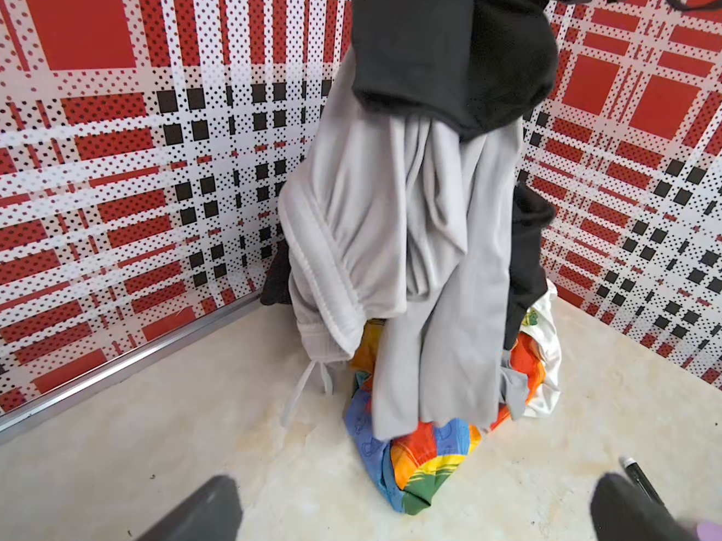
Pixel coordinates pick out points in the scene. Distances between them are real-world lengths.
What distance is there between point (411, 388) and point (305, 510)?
181mm

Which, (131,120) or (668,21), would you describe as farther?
(668,21)

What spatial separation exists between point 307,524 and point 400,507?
0.093 metres

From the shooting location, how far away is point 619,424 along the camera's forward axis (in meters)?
0.461

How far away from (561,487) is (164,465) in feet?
1.443

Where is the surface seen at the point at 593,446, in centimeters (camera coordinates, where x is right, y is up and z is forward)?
(30.6, -21.7, 43.5)

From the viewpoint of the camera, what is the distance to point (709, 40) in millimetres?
444

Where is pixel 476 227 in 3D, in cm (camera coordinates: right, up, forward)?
(8.6, 2.9, 26.1)

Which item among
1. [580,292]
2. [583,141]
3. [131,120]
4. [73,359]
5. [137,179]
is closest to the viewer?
[131,120]

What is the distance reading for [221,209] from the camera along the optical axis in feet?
1.809

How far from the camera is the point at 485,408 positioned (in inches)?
11.47

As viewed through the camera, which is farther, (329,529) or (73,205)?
(73,205)

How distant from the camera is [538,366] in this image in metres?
0.445

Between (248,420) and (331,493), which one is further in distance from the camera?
(248,420)

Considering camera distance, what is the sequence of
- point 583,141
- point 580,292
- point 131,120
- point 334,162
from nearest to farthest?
point 334,162, point 131,120, point 583,141, point 580,292

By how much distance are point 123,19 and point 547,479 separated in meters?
0.621

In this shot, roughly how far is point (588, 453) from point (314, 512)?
1.125ft

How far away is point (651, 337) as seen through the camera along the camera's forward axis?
610mm

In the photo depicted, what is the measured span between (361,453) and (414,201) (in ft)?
0.951

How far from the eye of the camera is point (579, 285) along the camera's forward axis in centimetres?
68.1

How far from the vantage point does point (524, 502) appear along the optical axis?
38.4cm

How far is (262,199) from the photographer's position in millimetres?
591

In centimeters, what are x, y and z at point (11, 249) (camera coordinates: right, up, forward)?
(-33.0, 1.7, 41.0)
